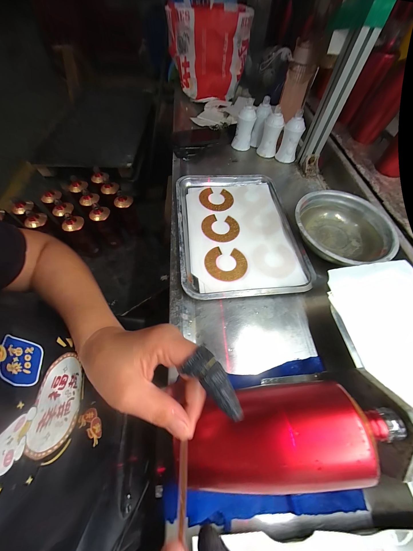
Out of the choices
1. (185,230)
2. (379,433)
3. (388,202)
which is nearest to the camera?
(379,433)

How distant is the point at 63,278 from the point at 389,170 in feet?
2.682

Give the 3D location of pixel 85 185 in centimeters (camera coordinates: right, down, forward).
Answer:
(-53.1, -39.2, 86.4)

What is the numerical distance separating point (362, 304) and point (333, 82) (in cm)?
50.3

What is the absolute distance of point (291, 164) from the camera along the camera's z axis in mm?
608

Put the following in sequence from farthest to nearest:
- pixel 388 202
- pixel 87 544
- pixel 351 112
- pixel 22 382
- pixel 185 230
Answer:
pixel 351 112 > pixel 388 202 > pixel 185 230 > pixel 87 544 > pixel 22 382

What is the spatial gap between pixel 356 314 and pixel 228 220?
0.304 metres

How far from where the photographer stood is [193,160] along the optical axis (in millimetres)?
582

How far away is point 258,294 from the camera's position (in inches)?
13.89

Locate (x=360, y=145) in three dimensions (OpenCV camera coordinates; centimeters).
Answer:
(50.1, -42.2, 64.2)

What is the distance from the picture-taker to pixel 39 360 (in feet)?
0.579

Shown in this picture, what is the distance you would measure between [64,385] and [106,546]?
203mm

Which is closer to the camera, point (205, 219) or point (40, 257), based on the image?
point (40, 257)

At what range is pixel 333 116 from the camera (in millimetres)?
492

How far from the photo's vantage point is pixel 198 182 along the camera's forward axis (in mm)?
515

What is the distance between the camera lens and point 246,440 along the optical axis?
18.5cm

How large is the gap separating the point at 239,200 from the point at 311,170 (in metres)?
0.270

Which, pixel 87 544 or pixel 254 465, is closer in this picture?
pixel 254 465

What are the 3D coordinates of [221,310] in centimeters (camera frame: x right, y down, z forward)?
(2.7, 6.2, 35.2)

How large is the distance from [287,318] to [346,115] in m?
0.796

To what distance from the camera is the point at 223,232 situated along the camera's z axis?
0.442 metres

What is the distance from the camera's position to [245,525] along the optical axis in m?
0.215

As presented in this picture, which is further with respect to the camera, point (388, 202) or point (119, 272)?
point (119, 272)
